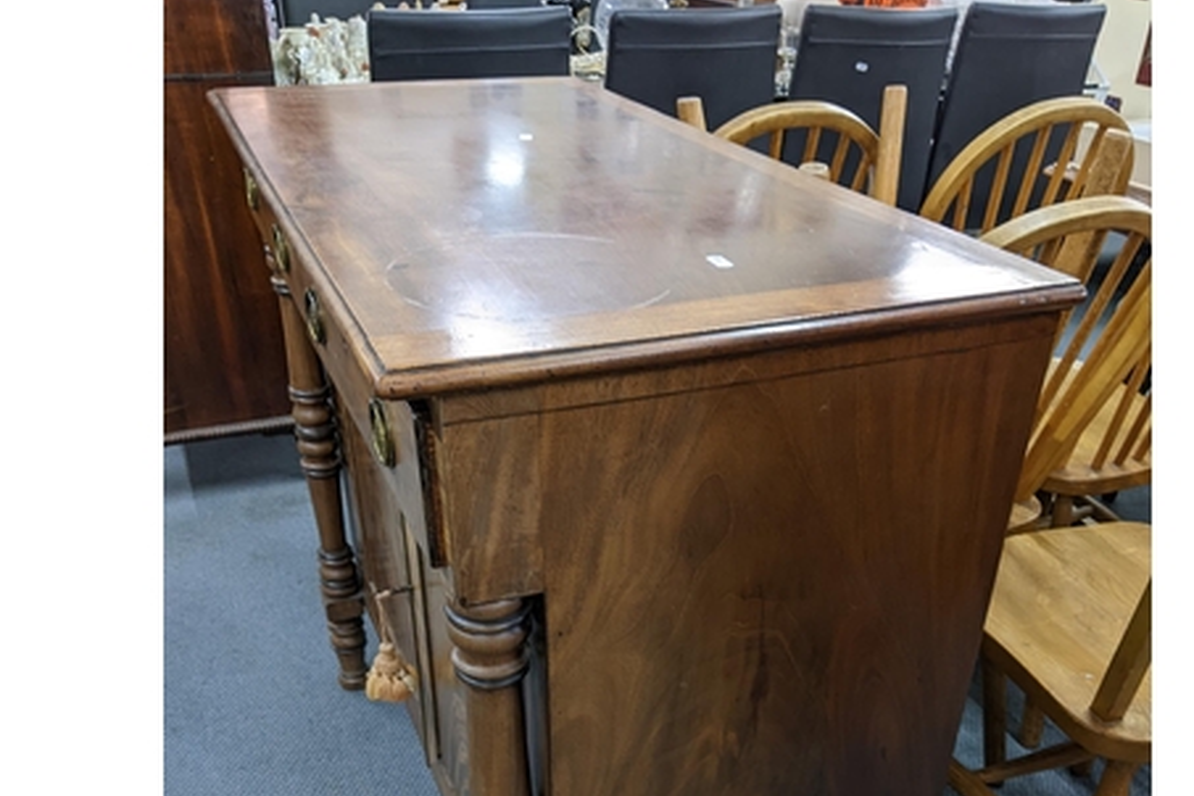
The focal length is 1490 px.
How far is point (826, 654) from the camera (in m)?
1.407
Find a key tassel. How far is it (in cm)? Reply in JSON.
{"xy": [388, 662], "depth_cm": 188.5}
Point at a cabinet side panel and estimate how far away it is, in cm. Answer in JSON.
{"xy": [757, 681], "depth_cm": 139.0}
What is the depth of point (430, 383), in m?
1.098
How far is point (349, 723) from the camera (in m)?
2.452
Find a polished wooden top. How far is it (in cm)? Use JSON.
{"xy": [583, 230], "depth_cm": 142.4}
